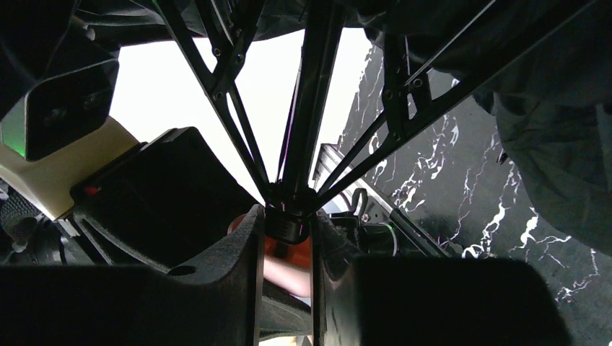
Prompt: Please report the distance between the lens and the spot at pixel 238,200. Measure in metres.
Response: 0.172 metres

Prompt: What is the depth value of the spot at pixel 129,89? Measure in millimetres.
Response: 553 millimetres

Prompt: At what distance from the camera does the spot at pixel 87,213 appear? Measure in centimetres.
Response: 11.7 centimetres

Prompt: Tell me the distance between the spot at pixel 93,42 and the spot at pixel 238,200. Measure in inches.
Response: 3.7 inches

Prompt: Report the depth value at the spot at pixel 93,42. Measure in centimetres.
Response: 12.1 centimetres

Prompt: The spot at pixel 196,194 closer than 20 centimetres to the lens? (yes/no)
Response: Yes

